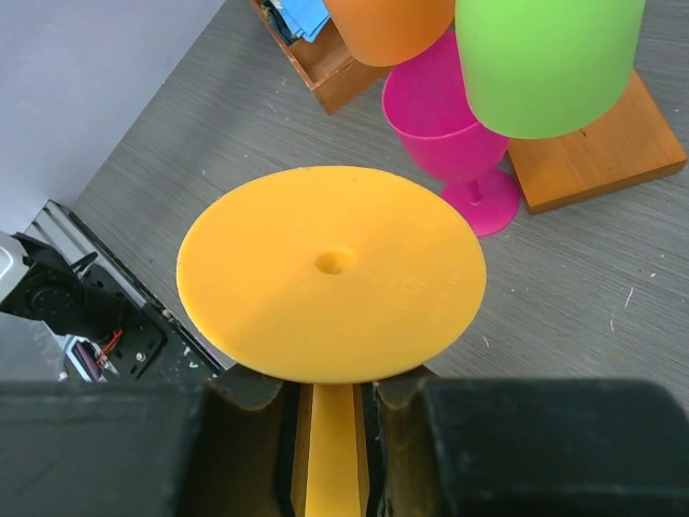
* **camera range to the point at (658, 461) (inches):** 1.2
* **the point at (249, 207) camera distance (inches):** 4.5
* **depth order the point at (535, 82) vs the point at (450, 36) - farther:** point at (450, 36)
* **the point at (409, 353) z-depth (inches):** 3.4
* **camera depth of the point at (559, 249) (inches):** 14.3
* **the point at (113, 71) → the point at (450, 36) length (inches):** 24.4
